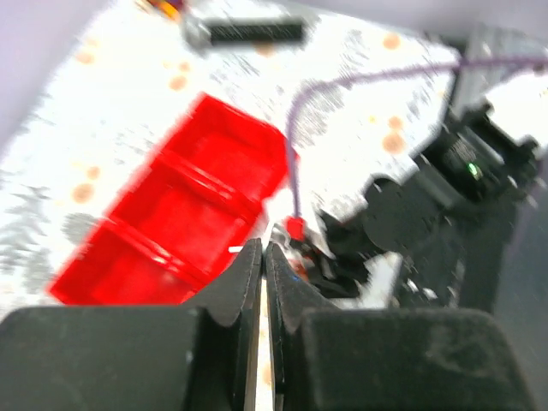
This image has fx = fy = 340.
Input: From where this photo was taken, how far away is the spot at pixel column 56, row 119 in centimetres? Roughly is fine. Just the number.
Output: 62
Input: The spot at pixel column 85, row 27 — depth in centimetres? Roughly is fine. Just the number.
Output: 69
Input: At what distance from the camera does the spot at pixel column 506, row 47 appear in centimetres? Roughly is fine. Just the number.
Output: 61
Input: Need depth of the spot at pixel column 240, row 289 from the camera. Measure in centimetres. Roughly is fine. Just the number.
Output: 9
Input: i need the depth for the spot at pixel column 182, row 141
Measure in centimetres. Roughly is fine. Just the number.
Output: 53
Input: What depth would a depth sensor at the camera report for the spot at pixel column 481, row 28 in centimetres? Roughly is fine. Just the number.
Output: 62
